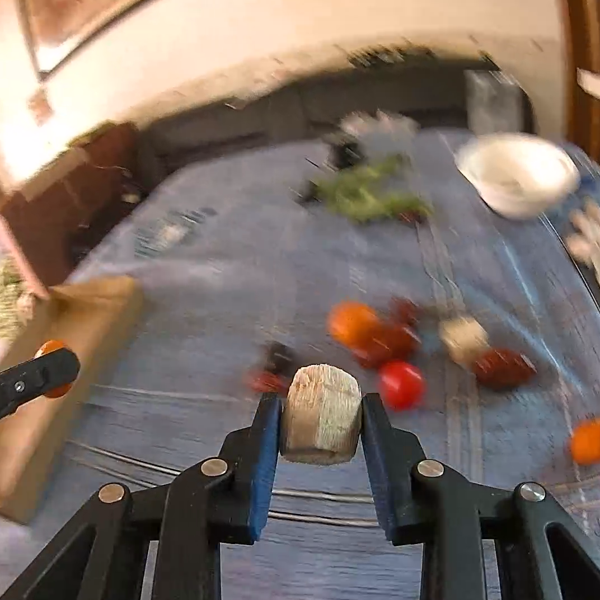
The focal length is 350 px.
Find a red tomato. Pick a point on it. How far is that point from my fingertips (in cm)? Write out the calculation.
Where the fingertips would meet: pixel (319, 407), depth ≈ 12.9 cm
Red tomato: pixel (401, 385), depth ≈ 20.8 cm
Ahead = object depth - fingertip depth = 20.8 - 12.9 = 7.9 cm
Right of the fingertips ≈ 5.2 cm
Down from the fingertips ≈ 0.9 cm
Straight-line distance = sqrt(ahead^2 + right^2 + down^2) = sqrt(7.9^2 + 5.2^2 + 0.9^2) = 9.5 cm
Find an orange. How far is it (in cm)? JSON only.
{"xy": [594, 440], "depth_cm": 14.2}
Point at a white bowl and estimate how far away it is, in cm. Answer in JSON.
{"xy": [523, 175], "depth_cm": 36.9}
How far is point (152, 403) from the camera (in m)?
0.269
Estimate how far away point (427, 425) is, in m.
0.207
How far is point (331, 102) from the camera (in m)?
1.173
